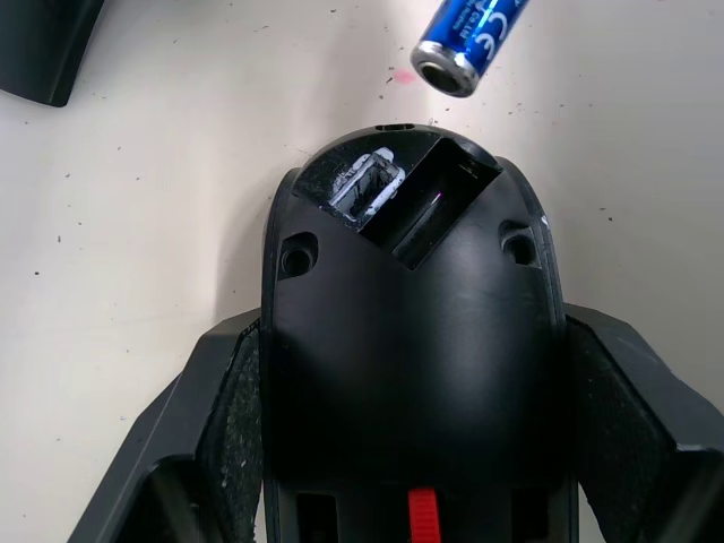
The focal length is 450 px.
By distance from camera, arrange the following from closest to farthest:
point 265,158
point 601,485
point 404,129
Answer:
point 601,485 → point 404,129 → point 265,158

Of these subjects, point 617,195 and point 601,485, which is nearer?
point 601,485

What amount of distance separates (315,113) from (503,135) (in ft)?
0.17

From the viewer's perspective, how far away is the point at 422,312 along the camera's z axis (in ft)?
0.25

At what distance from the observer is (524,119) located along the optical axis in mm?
120

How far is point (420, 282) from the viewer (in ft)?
0.26

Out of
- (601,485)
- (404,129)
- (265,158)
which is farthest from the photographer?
(265,158)

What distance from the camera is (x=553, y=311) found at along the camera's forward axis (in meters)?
0.08

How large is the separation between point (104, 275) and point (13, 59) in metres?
0.07

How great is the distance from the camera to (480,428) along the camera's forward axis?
0.240ft

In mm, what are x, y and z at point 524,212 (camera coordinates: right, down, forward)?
(30, -12, 84)

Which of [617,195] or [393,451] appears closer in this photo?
[393,451]

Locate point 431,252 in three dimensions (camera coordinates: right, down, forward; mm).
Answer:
(12, -4, 79)

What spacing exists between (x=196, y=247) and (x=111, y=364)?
35 mm

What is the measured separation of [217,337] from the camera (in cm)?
7.6

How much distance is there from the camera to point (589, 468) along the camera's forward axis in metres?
0.07

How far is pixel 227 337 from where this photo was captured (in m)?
0.08

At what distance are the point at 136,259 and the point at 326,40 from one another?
0.270 feet

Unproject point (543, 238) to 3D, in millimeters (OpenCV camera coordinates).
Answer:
(34, -7, 83)

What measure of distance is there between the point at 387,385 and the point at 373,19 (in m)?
0.11

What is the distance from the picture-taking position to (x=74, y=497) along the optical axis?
9.8 cm

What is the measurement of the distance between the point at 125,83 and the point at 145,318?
7.1 centimetres

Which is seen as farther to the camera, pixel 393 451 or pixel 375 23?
pixel 375 23
